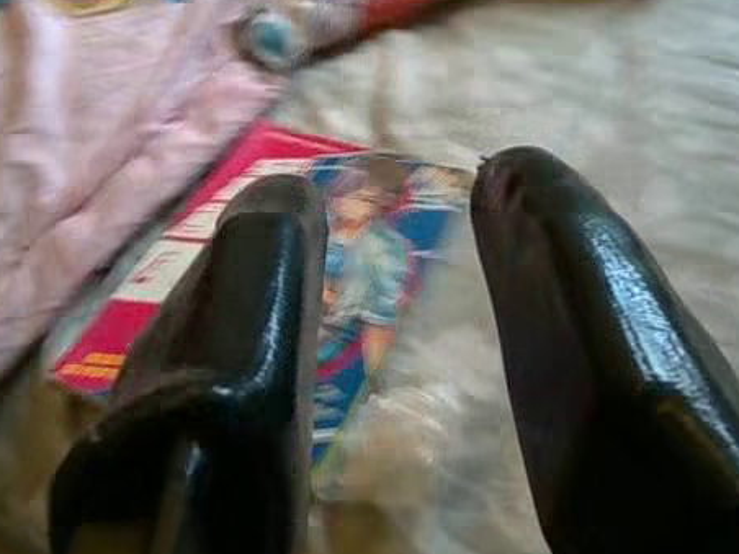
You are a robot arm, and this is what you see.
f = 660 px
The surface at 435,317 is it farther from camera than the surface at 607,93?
no
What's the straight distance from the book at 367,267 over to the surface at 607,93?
about 23.5 centimetres
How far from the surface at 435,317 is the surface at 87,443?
about 27.3 centimetres
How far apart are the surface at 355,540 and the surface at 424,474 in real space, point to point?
about 4.0 centimetres
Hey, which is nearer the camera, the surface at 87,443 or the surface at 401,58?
the surface at 87,443
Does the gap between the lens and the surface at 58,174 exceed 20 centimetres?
yes
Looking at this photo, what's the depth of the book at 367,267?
about 35.1 centimetres
